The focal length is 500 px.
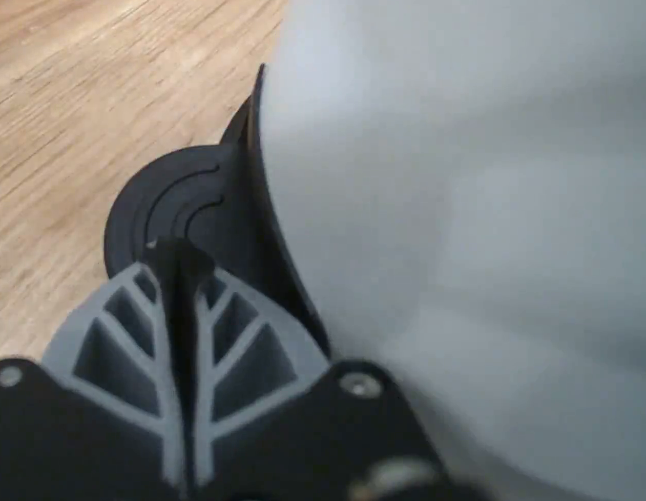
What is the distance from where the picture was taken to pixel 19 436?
0.199 feet

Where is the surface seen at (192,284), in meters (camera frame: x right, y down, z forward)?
(-0.026, 0.008, 0.103)

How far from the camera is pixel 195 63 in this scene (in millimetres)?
172

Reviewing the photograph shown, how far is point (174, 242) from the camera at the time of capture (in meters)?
0.115

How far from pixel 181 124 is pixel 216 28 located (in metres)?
0.052

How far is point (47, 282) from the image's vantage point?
12.5 centimetres

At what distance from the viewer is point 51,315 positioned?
0.400 feet

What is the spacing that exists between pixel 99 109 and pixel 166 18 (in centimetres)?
5.4

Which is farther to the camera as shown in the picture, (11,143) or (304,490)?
(11,143)

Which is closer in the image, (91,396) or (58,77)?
(91,396)

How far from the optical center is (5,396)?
0.066 m

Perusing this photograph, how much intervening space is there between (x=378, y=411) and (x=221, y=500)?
0.026 m

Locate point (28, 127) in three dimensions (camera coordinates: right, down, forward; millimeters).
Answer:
(-93, -37, 140)

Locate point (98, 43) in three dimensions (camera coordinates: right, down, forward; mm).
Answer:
(-80, -75, 162)

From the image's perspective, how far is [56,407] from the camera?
0.217 ft

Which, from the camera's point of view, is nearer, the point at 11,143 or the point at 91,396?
the point at 91,396

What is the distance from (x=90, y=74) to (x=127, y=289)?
0.329ft

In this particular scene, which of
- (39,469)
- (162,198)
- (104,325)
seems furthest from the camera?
(162,198)

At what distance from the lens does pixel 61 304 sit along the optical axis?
0.124 metres

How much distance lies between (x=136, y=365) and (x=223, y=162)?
0.079 m

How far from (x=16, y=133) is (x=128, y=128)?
37 mm

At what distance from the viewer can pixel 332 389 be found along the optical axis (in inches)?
3.08

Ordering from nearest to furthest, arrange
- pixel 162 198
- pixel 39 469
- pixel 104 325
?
pixel 39 469 → pixel 104 325 → pixel 162 198
